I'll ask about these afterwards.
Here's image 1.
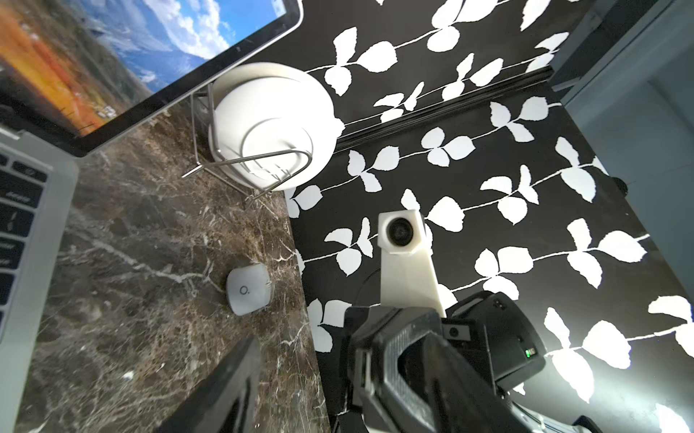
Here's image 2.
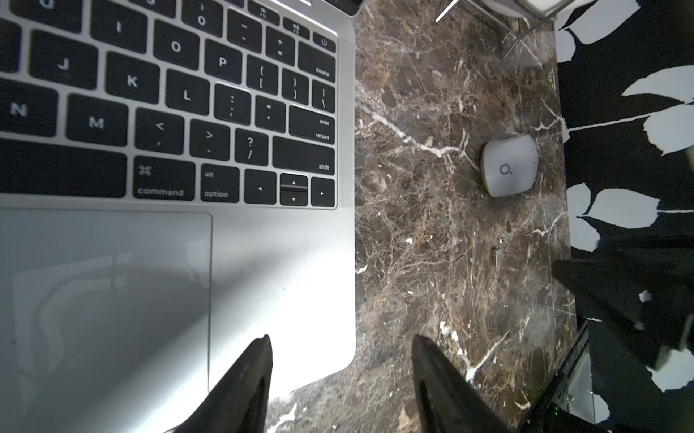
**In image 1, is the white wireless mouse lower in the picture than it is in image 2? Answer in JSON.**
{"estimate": "yes"}

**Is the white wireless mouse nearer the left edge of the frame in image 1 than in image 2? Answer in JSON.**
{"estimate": "yes"}

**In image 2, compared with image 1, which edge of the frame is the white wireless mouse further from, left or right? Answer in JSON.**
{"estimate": "left"}

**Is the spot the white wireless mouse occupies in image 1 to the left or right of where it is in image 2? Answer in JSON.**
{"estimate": "left"}

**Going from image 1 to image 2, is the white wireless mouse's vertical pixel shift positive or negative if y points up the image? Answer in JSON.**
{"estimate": "positive"}

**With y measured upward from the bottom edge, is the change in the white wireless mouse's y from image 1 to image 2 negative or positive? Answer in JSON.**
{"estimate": "positive"}

